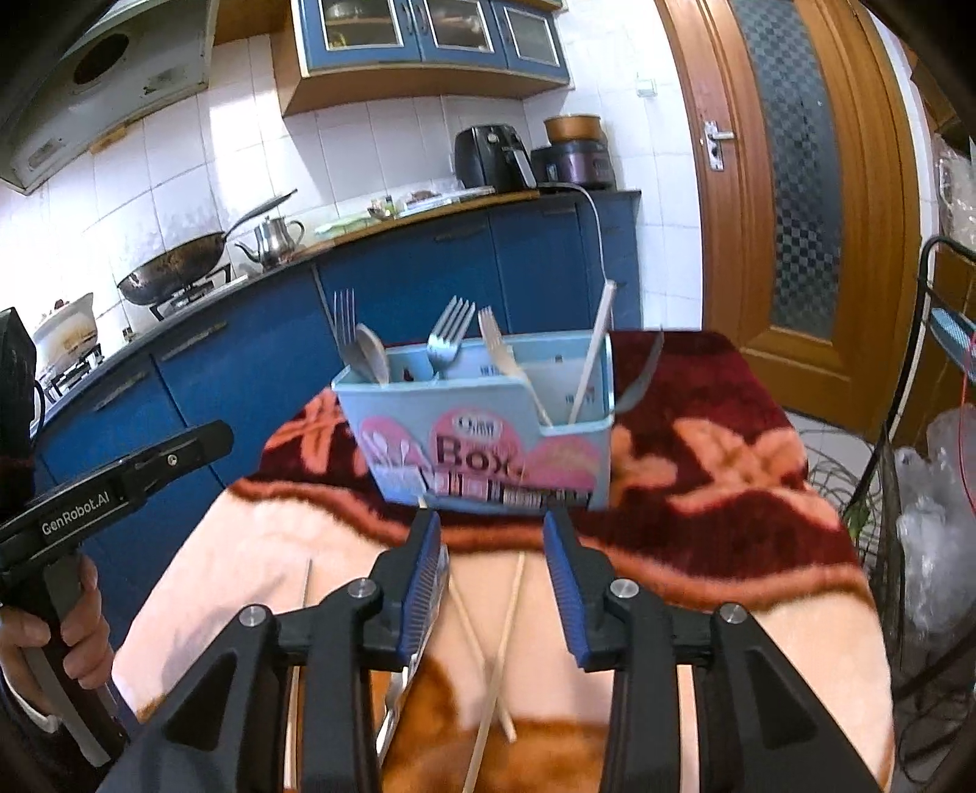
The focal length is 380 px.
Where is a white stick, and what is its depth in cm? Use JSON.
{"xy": [516, 585], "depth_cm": 20.6}
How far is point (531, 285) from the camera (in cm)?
103.6
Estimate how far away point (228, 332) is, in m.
0.575
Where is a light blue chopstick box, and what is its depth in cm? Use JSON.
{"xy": [462, 441], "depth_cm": 23.7}
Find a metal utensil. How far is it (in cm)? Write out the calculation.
Location: (452, 326)
Endpoints: (433, 369), (462, 300)
Size in pixels = sqrt((462 - 433)^2 + (369 - 300)^2) = 75 px
True size ≈ 5.7 cm
Depth = focal length * true size / size in pixels = 380 * 5.7 / 75 = 28.9 cm
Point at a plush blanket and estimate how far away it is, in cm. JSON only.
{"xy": [713, 516], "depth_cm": 21.3}
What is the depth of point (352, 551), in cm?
25.4
